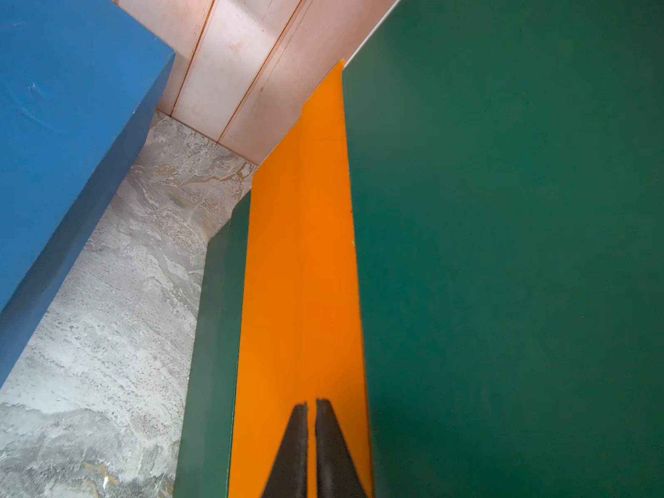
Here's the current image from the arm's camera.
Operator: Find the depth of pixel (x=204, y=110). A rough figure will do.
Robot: approx. 344 millimetres
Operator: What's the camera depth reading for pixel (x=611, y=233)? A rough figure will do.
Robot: approx. 68 millimetres
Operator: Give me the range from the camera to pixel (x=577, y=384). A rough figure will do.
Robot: approx. 66 millimetres
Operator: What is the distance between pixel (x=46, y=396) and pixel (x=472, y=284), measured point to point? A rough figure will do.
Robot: approx. 298 millimetres
